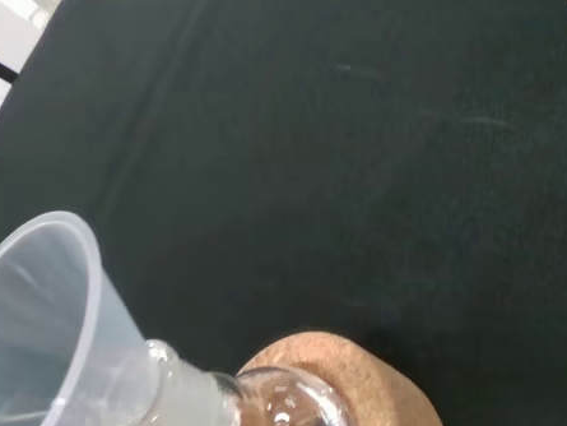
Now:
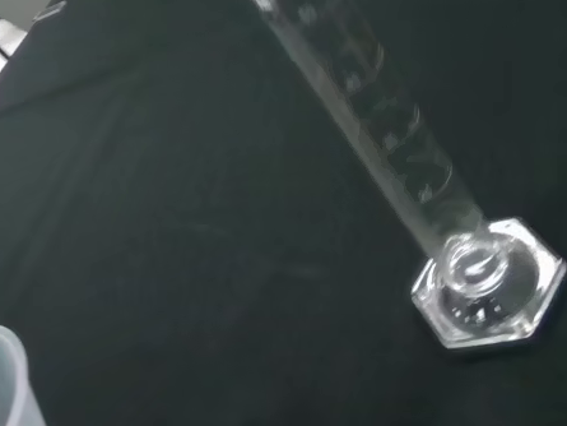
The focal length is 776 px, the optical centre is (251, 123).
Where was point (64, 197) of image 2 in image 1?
[184, 38]
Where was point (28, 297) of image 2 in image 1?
[152, 150]
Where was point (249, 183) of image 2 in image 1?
[399, 8]
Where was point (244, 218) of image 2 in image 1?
[394, 53]
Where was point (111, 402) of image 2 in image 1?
[245, 271]
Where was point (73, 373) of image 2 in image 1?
[202, 235]
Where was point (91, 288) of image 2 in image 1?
[217, 141]
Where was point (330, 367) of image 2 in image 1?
[521, 242]
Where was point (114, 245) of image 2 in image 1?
[240, 91]
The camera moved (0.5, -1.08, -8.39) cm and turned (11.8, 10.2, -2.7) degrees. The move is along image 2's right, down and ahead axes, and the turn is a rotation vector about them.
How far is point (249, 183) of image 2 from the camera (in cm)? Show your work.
In image 1: (399, 8)
Lens distortion: small
Corrected for the turn = (399, 8) rotated by (-11.8, -10.2, 2.7) degrees = (259, 173)
Disparity in x = 259 − 249 = 10 px
Pixels from centre = 259 − 251 = 8 px
Depth = (focal length × move right − pixels from centre × move ahead) / disparity = (776 × 0.5 − 8 × (-8.39)) / 10 = (388 − (-67.12)) / 10 = 455.12 / 10 = 45.5 cm
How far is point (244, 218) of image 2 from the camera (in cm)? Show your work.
In image 1: (394, 53)
Lens distortion: small
Corrected for the turn = (394, 53) rotated by (-11.8, -10.2, 2.7) degrees = (253, 217)
Disparity in x = 253 − 244 = 9 px, too small to triangulate
Depth by eye ≈ 44.1 cm
